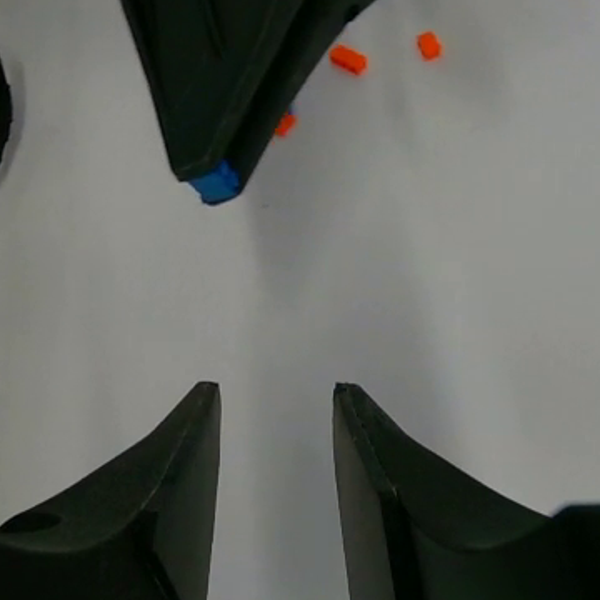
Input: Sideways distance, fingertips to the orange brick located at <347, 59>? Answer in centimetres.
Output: Should be 4.5 centimetres to the right.
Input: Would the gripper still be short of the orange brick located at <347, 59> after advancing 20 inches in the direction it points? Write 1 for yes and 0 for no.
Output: 0
